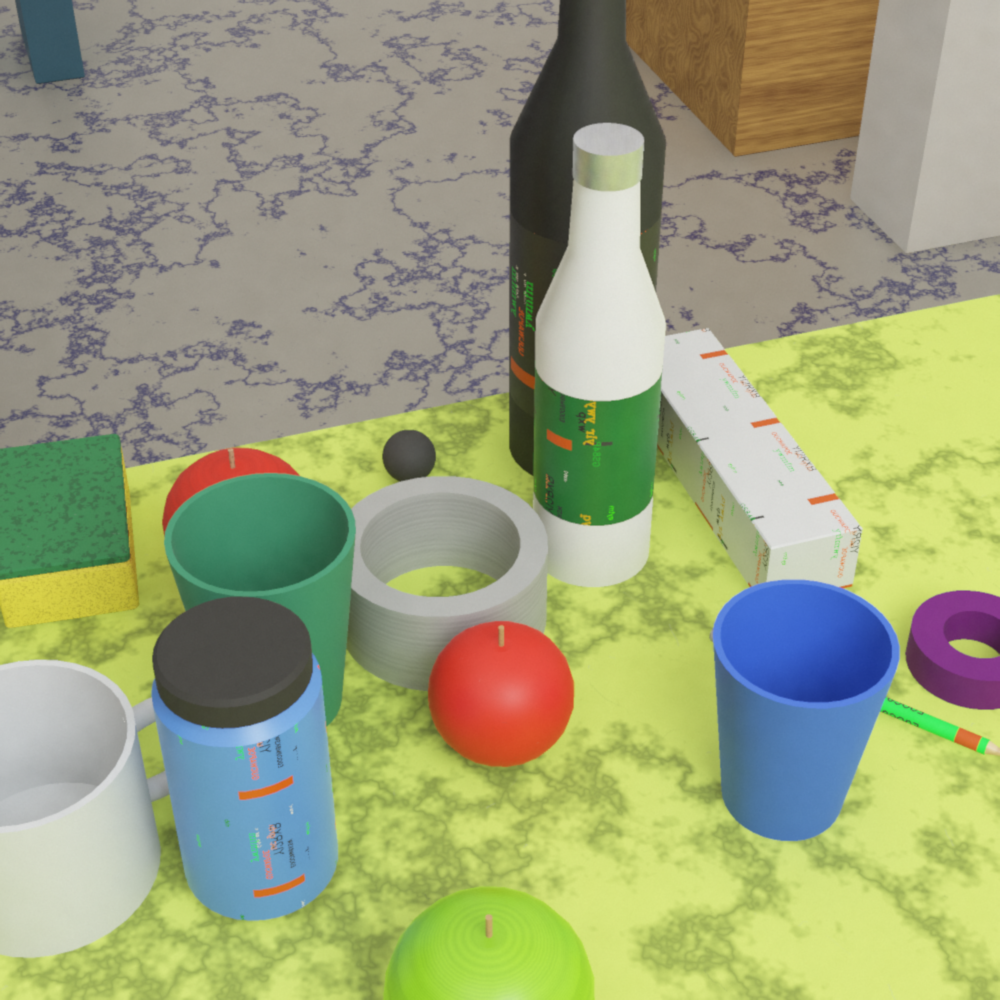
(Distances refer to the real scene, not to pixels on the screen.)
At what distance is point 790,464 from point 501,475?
0.158 m

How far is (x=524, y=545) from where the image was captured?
784 mm

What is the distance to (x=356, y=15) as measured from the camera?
340.8 centimetres

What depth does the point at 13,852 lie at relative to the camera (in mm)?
623

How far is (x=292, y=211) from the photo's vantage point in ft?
9.129

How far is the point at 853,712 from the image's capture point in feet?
2.124

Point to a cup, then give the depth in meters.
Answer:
(787, 740), 0.658 meters

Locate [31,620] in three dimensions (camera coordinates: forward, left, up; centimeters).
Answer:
(80.8, 22.8, -5.9)

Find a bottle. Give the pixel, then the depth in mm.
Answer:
[599,374], 751 mm

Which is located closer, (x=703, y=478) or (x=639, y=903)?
(x=639, y=903)

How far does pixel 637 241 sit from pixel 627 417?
0.084m

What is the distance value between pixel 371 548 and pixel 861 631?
24.6 cm

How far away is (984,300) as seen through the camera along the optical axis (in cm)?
103.9

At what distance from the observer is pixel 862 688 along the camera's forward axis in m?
0.697

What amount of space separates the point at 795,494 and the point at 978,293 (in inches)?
74.01

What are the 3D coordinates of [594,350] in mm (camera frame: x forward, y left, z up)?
(745, -42, 67)

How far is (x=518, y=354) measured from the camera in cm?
86.4

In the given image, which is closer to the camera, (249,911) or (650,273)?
(249,911)
